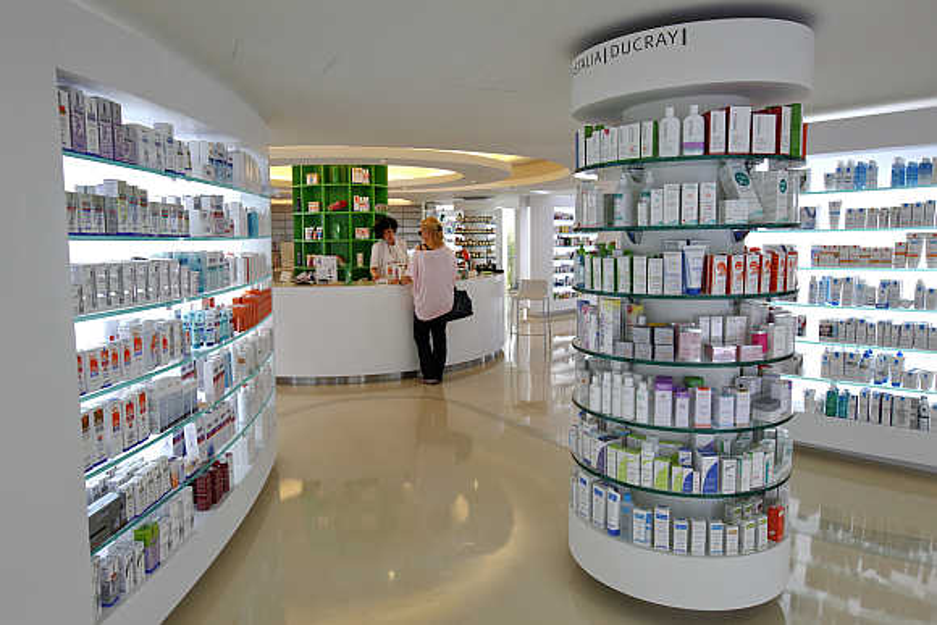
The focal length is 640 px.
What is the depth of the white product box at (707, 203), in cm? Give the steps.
Endpoints: (707, 182), (708, 224)
Actual size ≈ 18.6 cm
Size in pixels = sqrt((708 - 707)^2 + (224 - 182)^2) = 42 px
Depth = focal length * actual size / size in pixels = 640 * 18.6 / 42 = 283.4 cm
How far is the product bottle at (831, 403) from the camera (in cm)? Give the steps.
Endpoints: (832, 385), (830, 416)
Actual size ≈ 24.5 cm
Size in pixels = sqrt((832 - 830)^2 + (416 - 385)^2) = 31 px
Depth = focal length * actual size / size in pixels = 640 * 24.5 / 31 = 505.8 cm
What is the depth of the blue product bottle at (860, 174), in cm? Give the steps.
Endpoints: (861, 161), (858, 190)
Actual size ≈ 22.4 cm
Size in pixels = sqrt((861 - 858)^2 + (190 - 161)^2) = 29 px
Depth = focal length * actual size / size in pixels = 640 * 22.4 / 29 = 494.3 cm
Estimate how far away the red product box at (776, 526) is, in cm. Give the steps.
Endpoints: (776, 505), (776, 542)
Actual size ≈ 17.3 cm
Size in pixels = 542 - 505 = 37 px
Depth = focal length * actual size / size in pixels = 640 * 17.3 / 37 = 299.2 cm
